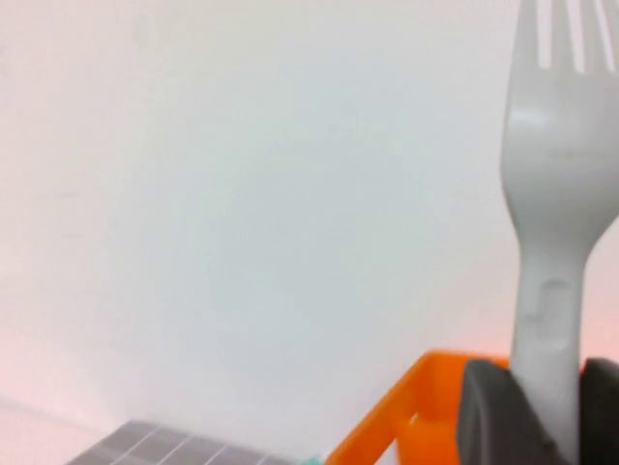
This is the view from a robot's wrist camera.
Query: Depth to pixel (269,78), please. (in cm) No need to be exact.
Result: 38 cm.
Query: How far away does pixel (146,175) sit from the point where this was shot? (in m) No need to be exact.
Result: 0.44 m.
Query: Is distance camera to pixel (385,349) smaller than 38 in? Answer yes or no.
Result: Yes.
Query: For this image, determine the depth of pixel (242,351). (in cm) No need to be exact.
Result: 45 cm.
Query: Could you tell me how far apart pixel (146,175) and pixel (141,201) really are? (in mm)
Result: 21 mm.
